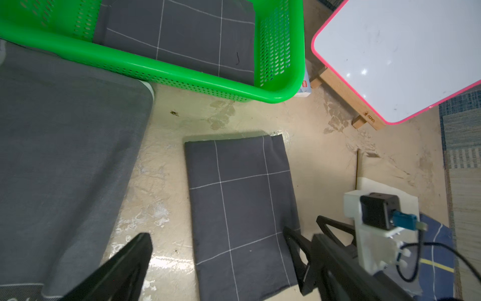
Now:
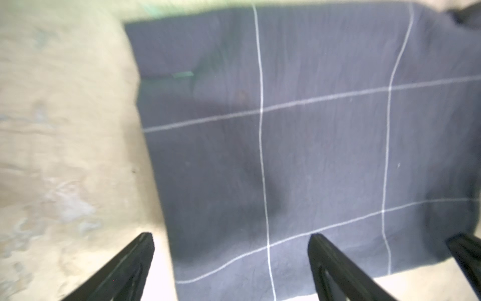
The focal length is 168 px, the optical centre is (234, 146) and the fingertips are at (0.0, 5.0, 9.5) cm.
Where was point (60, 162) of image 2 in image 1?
[161, 190]
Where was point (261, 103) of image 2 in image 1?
[220, 180]
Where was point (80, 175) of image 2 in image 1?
[167, 196]
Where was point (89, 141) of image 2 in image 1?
[174, 183]
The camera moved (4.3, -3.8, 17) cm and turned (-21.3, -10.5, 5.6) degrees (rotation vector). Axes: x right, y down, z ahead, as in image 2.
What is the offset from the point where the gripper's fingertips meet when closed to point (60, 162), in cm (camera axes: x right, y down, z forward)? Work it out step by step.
Match in image 1: (161, 190)
Lens distortion: small
Corrected for the turn = (161, 190) rotated by (21.3, 10.5, -5.6) degrees = (198, 131)
Disparity in x = 198 − 60 = 138 px
Pixels from centre = 198 − 234 = -36 px
Depth = (focal length × move right − pixels from centre × move ahead) ÷ disparity = (168 × 4.3 − (-36) × 17) ÷ 138 = (722.4 − (-612)) ÷ 138 = 1334.4 ÷ 138 = 9.7 cm
Right of the camera = (x − centre x) × depth ÷ focal length = (60 − 234) × 9.7 ÷ 168 = -10.0 cm
Down from the camera = (y − centre y) × depth ÷ focal length = (162 − 146) × 9.7 ÷ 168 = 0.9 cm
From the fingertips = (right, down, depth) − fingertips = (-10.0, 0.9, 9.7) − (0.0, 5.0, 9.5) = (-10.0, -4.1, 0.2) cm
Between the fingers? no
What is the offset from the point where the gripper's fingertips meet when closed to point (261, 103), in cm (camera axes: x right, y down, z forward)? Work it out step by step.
Match in image 1: (220, 180)
Lens distortion: small, but non-square pixels can throw off triangulation
Estimated depth ≈ 10.7 cm
Right of the camera = (x − centre x) × depth ÷ focal length = (261 − 234) × 10.7 ÷ 168 = 1.7 cm
Down from the camera = (y − centre y) × depth ÷ focal length = (103 − 146) × 10.7 ÷ 168 = -2.7 cm
From the fingertips = (right, down, depth) − fingertips = (1.7, -2.7, 10.7) − (0.0, 5.0, 9.5) = (1.7, -7.7, 1.2) cm
Between the fingers? no
